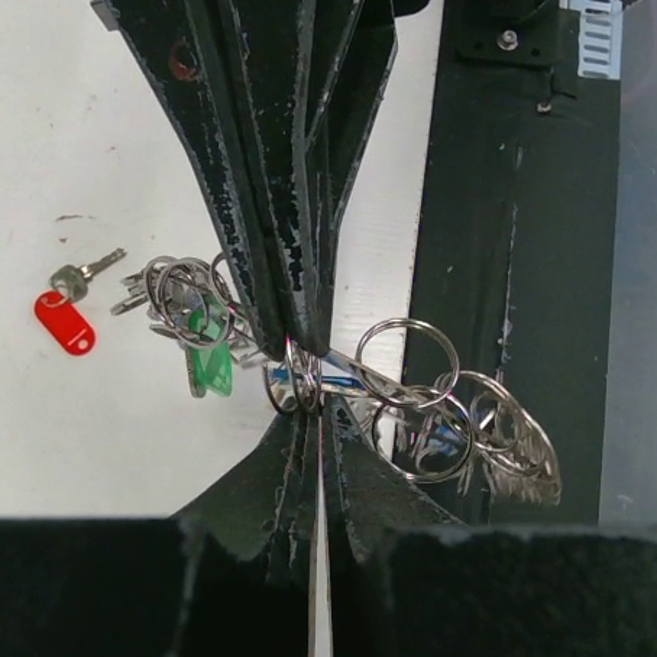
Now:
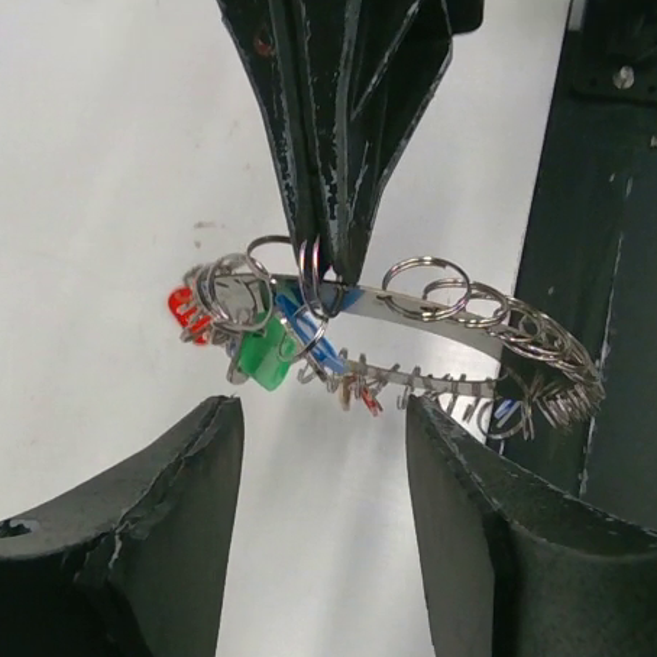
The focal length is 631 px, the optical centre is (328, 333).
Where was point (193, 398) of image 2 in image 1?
[81, 420]
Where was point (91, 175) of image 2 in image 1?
out of view
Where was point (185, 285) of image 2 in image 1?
[53, 289]
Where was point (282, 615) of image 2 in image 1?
hidden
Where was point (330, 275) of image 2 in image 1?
moved
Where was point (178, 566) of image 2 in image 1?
on the gripper
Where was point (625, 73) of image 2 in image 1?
[509, 36]
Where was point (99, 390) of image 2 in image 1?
out of view
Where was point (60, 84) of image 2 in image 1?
out of view
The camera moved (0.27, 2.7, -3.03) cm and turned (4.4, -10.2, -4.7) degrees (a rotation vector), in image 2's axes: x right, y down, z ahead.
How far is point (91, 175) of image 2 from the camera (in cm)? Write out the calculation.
In image 1: out of view, so can't triangulate
Estimated depth ~ 50.8 cm
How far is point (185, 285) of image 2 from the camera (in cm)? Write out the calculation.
In image 1: (53, 289)
Lens distortion: small
Without the rotation = (53, 289) rotated by (-4.4, 10.2, 4.7) degrees = (181, 322)
Shift in y = 322 - 285 = 37 px
Pixels from centre = 322 - 333 = -11 px
Depth = (focal length * move down - pixels from centre * move ahead) / shift = (631 * 2.7 - (-11) * (-3.03)) / 37 = (1703.7 - 33.33) / 37 = 1670.37 / 37 = 45.1 cm
